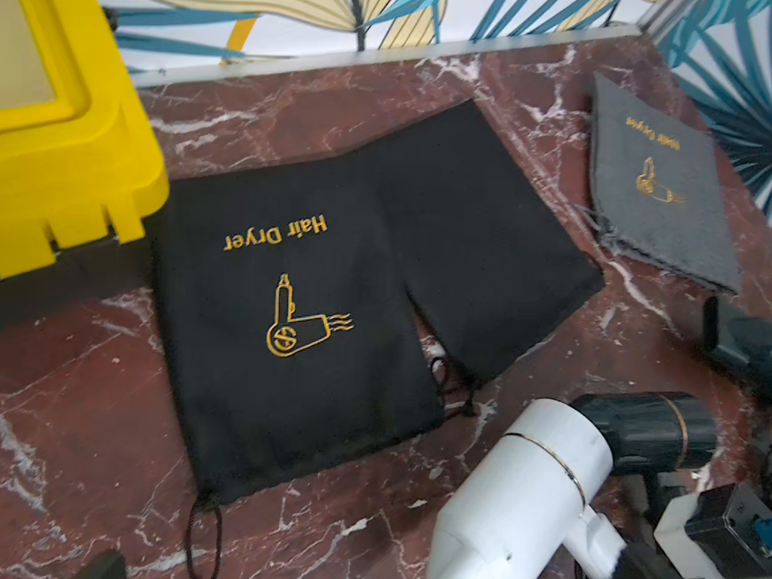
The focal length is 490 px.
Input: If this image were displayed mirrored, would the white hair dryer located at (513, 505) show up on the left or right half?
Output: Left
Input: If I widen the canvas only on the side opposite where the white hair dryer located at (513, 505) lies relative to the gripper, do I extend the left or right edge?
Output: Left
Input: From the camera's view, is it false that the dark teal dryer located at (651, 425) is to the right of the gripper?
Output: No
